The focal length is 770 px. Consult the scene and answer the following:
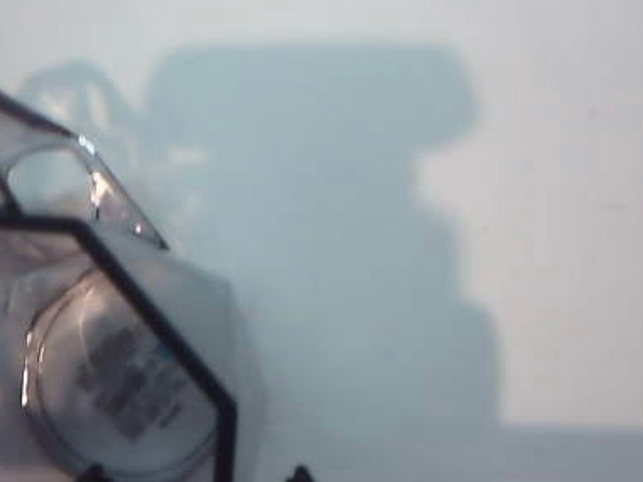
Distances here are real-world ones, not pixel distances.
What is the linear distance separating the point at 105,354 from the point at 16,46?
8.6 centimetres

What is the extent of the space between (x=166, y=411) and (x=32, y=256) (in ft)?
0.178

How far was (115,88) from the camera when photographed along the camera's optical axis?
0.660ft

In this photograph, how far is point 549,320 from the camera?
202mm

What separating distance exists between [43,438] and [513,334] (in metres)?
0.125

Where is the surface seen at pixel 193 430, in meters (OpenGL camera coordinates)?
(-0.033, -0.049, -0.202)

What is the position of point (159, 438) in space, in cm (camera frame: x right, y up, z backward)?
(-4.2, -5.1, -20.1)

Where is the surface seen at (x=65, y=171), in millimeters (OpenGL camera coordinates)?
(-69, 18, -201)

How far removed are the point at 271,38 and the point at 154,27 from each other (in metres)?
0.032

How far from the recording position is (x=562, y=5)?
201 mm

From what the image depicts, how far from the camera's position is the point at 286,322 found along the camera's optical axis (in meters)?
0.202

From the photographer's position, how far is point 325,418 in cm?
20.2

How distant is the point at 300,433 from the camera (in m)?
0.202

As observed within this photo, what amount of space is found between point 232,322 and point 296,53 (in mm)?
73

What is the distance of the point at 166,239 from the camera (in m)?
0.202

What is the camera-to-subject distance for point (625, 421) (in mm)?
202

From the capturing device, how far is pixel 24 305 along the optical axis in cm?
20.1

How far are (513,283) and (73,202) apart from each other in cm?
11.7
